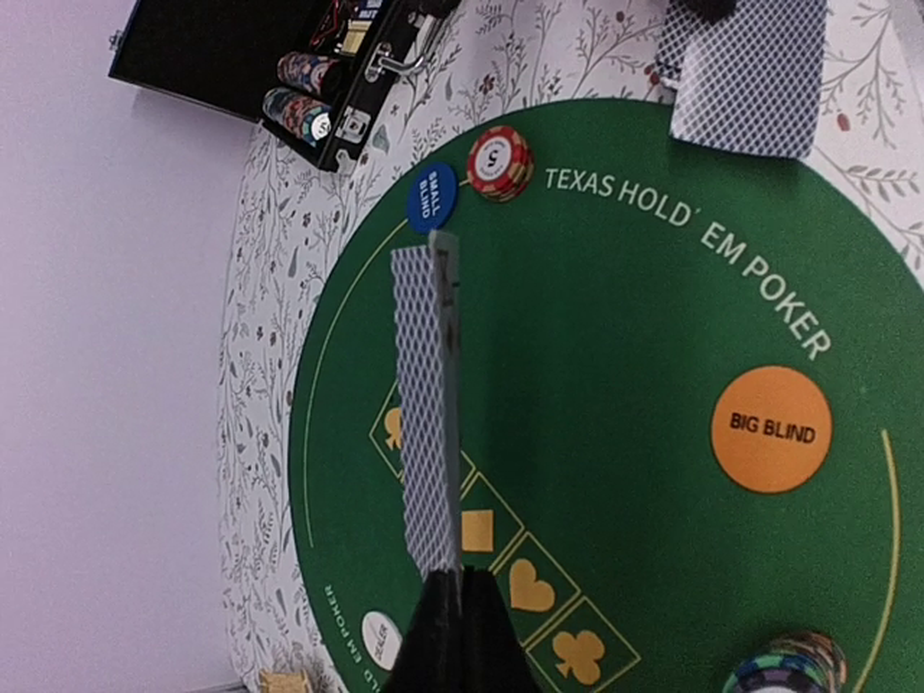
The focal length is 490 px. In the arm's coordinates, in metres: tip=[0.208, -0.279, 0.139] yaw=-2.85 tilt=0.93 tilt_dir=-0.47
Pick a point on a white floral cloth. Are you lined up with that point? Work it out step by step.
White floral cloth: pixel (511, 54)
Spot straight below the gripper: (677, 494)
Offset right in the picture ≈ -0.081 m
Offset up in the picture ≈ 0.258 m
Picture right, in the arm's axes = (cos(yaw), sin(yaw)) = (cos(-2.85), sin(-2.85)) = (-0.958, -0.287)
Picture up, in the arm's axes = (-sin(yaw), cos(yaw)) = (0.287, -0.958)
Move = offset right × picture right + offset up × picture up = -0.081 × (-0.958, -0.287) + 0.258 × (0.287, -0.958) = (0.152, -0.224) m
New position = tip + move = (0.208, -0.279) + (0.152, -0.224) = (0.360, -0.503) m
Length of the move = √(0.152² + (-0.224)²) = 0.271 m
Lined up (within 0.02 m)? 0.271 ≥ 0.02, so no
